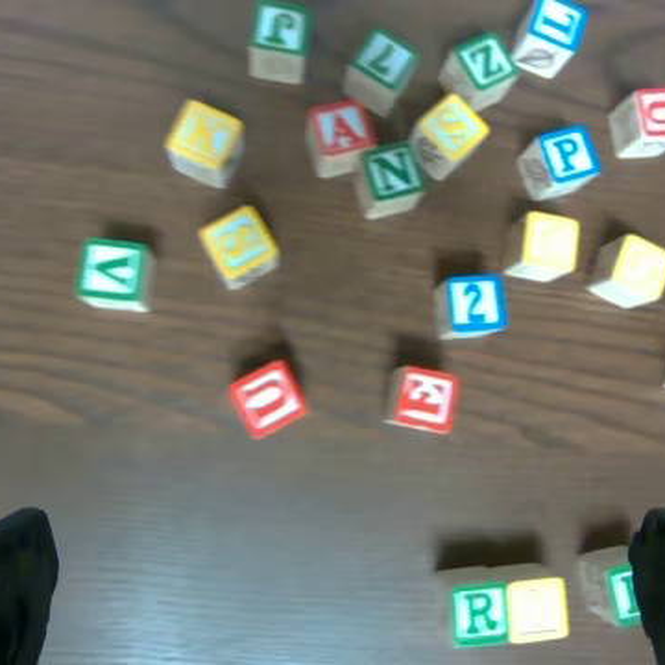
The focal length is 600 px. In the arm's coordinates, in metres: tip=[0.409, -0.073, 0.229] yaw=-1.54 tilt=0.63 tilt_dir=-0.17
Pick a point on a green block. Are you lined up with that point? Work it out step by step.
Green block: at (479, 621)
Where the gripper would land, going straight down: (274, 464)
Error right in the image ~ 0.103 m
Error up in the image ~ -0.076 m
Image right, in the arm's axes = (cos(yaw), sin(yaw)) = (cos(-1.54), sin(-1.54)) = (0.031, -1.000)
Image up, in the arm's axes = (-sin(yaw), cos(yaw)) = (1.000, 0.031)
Move = error right * image right + error up * image up = 0.103 * (0.031, -1.000) + (-0.076) * (1.000, 0.031) = (-0.073, -0.105) m
Goal = tip + move = (0.409, -0.073) + (-0.073, -0.105) = (0.336, -0.178) m
Distance to move = sqrt((-0.073)**2 + (-0.105)**2) = 0.128 m
Lined up (within 0.02 m)? 0.128 >= 0.02, so no
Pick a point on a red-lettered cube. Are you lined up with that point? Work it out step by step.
Red-lettered cube: at (266, 394)
Where the gripper would land, going straight down: (274, 464)
Error right in the image ~ -0.006 m
Error up in the image ~ 0.035 m
Image right, in the arm's axes = (cos(yaw), sin(yaw)) = (cos(-1.54), sin(-1.54)) = (0.031, -1.000)
Image up, in the arm's axes = (-sin(yaw), cos(yaw)) = (1.000, 0.031)
Move = error right * image right + error up * image up = -0.006 * (0.031, -1.000) + 0.035 * (1.000, 0.031) = (0.035, 0.007) m
Goal = tip + move = (0.409, -0.073) + (0.035, 0.007) = (0.444, -0.066) m
Distance to move = sqrt(0.035**2 + 0.007**2) = 0.036 m
Lined up (within 0.02 m)? 0.036 >= 0.02, so no
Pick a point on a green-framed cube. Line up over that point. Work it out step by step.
Green-framed cube: at (115, 287)
Where the gripper would land, going straight down: (274, 464)
Error right in the image ~ -0.081 m
Error up in the image ~ 0.088 m
Image right, in the arm's axes = (cos(yaw), sin(yaw)) = (cos(-1.54), sin(-1.54)) = (0.031, -1.000)
Image up, in the arm's axes = (-sin(yaw), cos(yaw)) = (1.000, 0.031)
Move = error right * image right + error up * image up = -0.081 * (0.031, -1.000) + 0.088 * (1.000, 0.031) = (0.085, 0.084) m
Goal = tip + move = (0.409, -0.073) + (0.085, 0.084) = (0.494, 0.011) m
Distance to move = sqrt(0.085**2 + 0.084**2) = 0.120 m
Lined up to begin with (within 0.02 m)? 0.120 >= 0.02, so no
